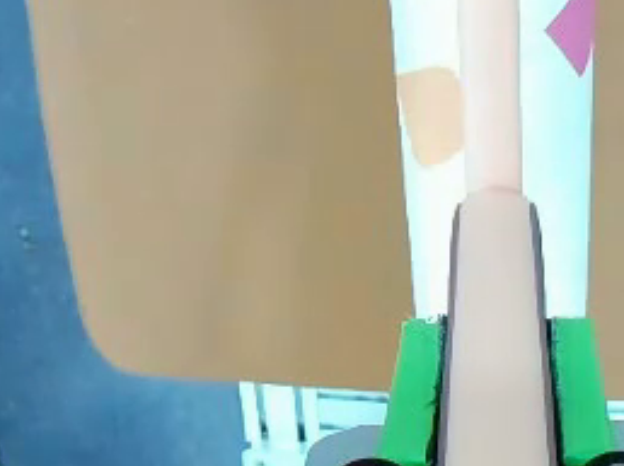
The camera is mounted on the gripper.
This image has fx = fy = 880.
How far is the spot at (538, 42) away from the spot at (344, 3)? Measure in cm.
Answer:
Somewhere around 26.2 centimeters.
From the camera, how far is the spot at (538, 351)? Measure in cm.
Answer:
Its depth is about 13.4 centimeters.
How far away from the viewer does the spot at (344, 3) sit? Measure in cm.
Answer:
I'd say 41.8 centimeters.
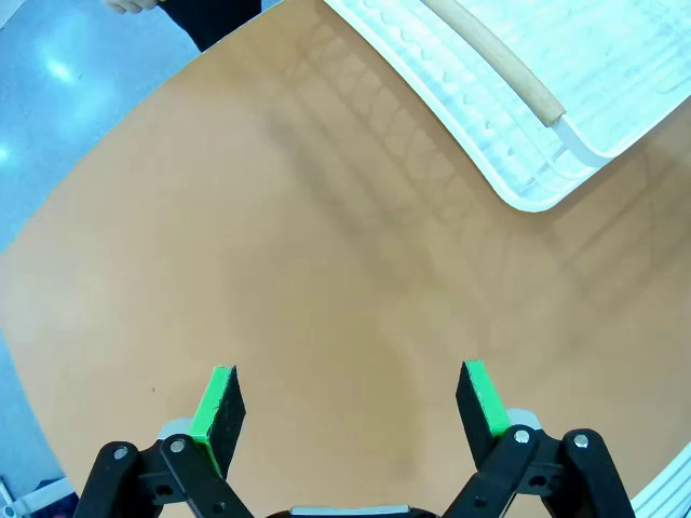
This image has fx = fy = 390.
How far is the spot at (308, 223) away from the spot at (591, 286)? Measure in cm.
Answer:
Somewhere around 23.2 centimeters.
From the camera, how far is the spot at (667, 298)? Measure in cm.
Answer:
Its depth is about 25.7 centimeters.
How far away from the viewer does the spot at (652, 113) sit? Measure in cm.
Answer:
I'd say 26.5 centimeters.
